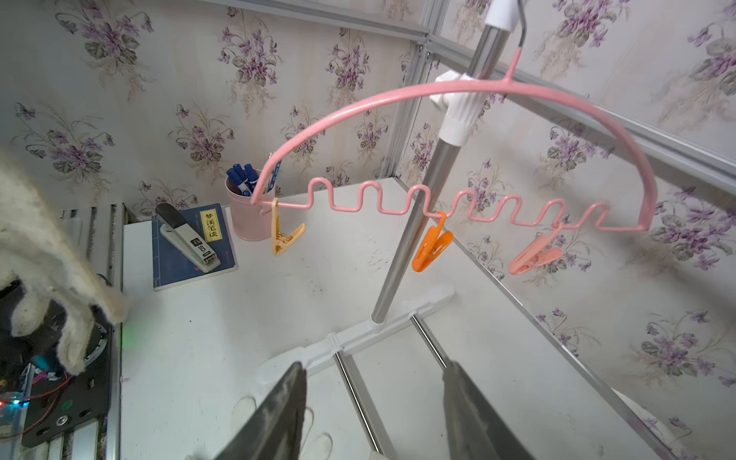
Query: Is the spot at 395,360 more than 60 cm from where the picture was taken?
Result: No
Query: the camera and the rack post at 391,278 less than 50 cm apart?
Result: Yes
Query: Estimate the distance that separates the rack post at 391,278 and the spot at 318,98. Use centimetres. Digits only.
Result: 50.6
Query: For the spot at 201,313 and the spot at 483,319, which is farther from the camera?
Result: spot at 483,319
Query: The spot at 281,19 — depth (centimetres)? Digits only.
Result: 52.3
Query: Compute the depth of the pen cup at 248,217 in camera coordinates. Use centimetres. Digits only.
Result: 53.0
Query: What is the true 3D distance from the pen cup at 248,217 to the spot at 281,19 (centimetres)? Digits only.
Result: 38.1
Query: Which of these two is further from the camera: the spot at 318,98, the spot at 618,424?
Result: spot at 318,98
